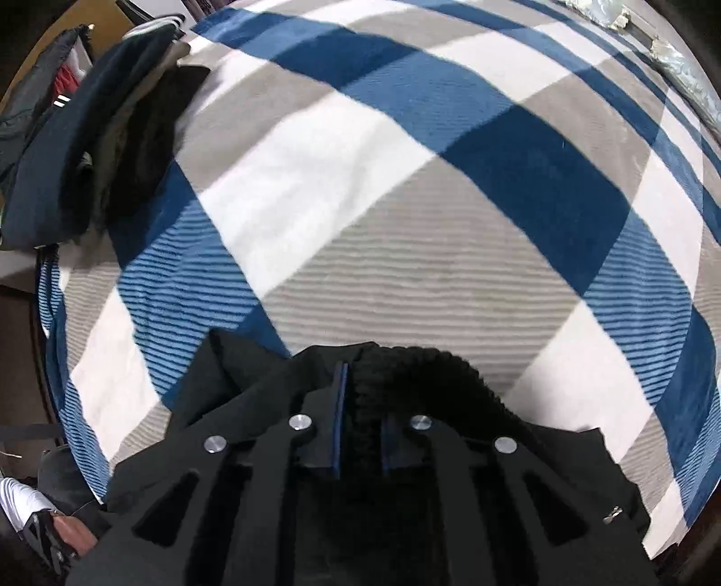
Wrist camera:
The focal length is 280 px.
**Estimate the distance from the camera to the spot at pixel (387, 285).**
approximately 17.0 cm

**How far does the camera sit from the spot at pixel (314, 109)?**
approximately 21.1 cm

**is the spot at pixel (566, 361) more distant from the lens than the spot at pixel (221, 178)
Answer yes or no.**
no

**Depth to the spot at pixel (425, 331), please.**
approximately 16.2 cm

